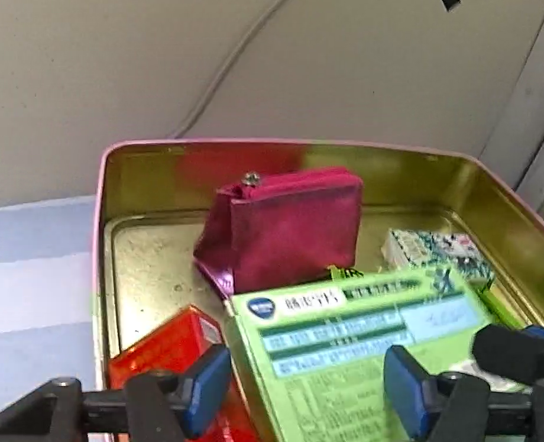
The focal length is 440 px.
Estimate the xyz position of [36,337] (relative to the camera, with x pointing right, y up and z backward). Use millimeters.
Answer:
(-124, -58, -202)

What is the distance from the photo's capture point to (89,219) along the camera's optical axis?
0.937 feet

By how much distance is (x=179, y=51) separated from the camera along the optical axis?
27.2 centimetres

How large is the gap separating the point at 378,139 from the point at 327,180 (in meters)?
0.172

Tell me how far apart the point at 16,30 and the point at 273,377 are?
0.768 feet

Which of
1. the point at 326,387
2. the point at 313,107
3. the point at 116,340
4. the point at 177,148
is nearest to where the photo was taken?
the point at 326,387

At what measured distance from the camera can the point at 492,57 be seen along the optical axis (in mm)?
389

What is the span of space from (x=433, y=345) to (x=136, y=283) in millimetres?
162

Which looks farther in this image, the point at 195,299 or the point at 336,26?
the point at 336,26

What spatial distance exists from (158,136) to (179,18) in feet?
0.282

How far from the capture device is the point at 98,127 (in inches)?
10.94

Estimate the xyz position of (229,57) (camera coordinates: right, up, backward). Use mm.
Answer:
(-31, 113, -290)

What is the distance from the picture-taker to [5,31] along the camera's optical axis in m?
0.208

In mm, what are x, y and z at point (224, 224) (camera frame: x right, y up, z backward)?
(-25, -2, -236)

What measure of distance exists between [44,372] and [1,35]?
189mm

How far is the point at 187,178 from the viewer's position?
0.277 meters

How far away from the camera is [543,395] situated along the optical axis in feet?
0.262

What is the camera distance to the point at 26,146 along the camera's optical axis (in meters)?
0.258

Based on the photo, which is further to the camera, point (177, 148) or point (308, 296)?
point (177, 148)

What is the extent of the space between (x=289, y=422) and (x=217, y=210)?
12.7cm

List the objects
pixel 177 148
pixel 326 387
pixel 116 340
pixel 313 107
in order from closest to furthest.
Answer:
pixel 326 387 < pixel 116 340 < pixel 177 148 < pixel 313 107

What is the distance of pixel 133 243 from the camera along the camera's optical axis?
10.46 inches

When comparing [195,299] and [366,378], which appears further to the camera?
[195,299]
